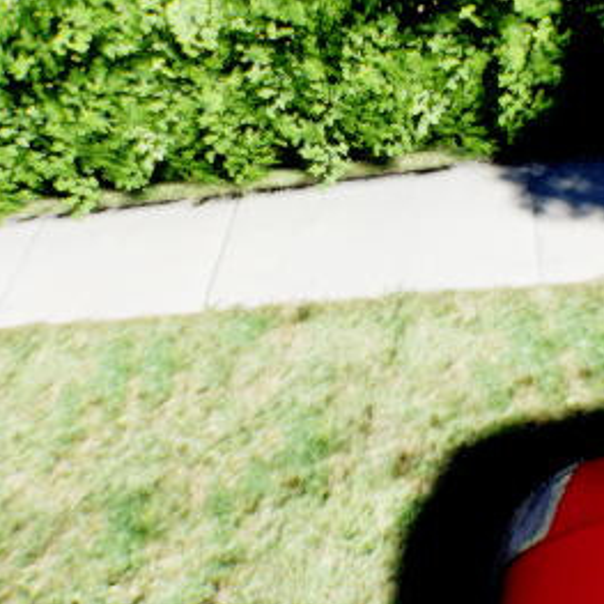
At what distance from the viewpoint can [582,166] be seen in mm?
4819

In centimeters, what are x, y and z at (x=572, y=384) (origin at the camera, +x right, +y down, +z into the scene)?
(146, 43, 385)

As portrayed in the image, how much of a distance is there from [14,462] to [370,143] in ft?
10.3

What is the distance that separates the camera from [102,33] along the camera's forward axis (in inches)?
200

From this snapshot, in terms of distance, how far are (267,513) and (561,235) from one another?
2.43m

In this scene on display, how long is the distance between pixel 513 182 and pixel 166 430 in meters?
2.79

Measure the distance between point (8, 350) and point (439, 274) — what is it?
310cm

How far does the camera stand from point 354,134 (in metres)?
5.40

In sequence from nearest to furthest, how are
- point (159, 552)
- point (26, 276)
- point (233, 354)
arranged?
point (159, 552) < point (233, 354) < point (26, 276)

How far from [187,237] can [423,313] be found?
2.07 m

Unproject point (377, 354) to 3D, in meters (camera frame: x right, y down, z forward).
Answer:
(0.47, 0.30, 4.38)

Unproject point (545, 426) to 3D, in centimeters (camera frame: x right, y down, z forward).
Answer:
(127, 63, 376)

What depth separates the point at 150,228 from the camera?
5847 mm

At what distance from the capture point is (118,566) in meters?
4.08

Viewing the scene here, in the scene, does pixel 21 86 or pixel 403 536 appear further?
pixel 21 86

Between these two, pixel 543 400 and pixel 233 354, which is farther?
pixel 233 354

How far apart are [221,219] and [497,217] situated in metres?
2.10

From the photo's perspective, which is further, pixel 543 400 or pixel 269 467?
pixel 269 467

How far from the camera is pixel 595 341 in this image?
3.96 m

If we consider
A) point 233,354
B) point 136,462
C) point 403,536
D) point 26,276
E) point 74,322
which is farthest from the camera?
point 26,276

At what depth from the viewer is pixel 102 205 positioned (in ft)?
20.5

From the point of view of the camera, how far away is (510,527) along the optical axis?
292 centimetres

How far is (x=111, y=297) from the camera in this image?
215 inches
